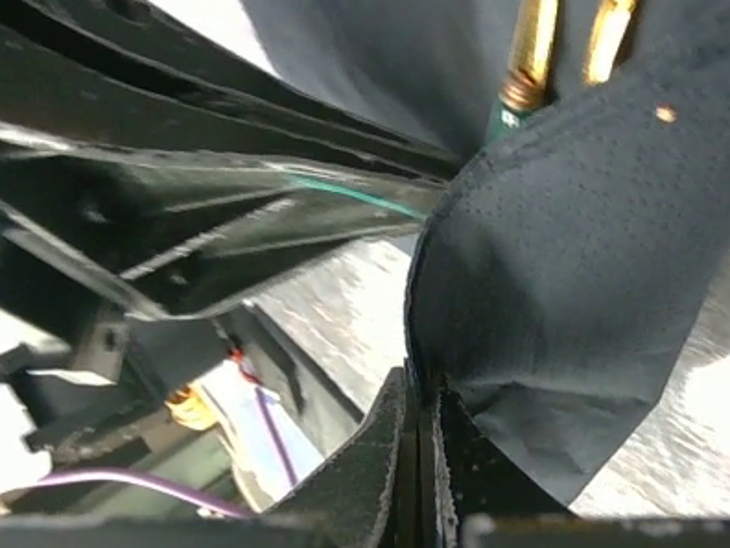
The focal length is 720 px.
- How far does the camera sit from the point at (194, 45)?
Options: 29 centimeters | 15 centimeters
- 15 centimeters
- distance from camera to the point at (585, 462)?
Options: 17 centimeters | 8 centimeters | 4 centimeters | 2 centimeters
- 17 centimeters
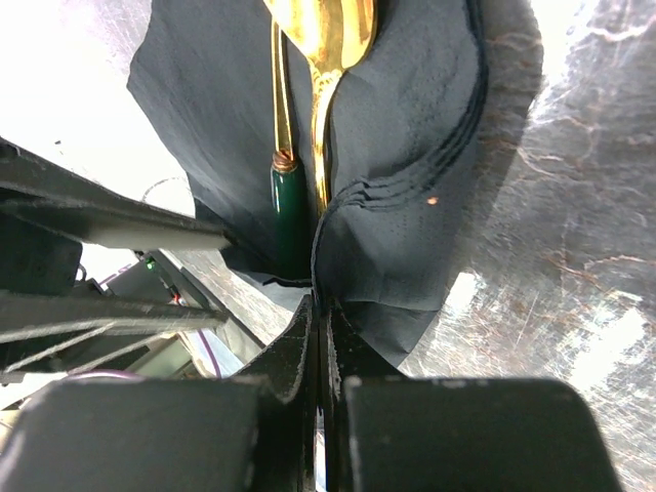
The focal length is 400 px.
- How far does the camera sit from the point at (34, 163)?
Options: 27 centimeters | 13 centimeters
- 13 centimeters
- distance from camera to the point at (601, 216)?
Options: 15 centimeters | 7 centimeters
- 7 centimeters
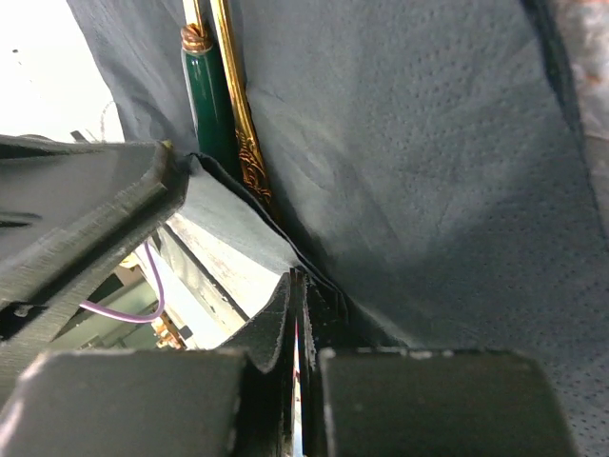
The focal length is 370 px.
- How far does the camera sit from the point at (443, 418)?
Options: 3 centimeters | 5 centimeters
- 3 centimeters
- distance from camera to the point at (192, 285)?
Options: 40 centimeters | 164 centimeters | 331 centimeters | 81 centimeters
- 40 centimeters
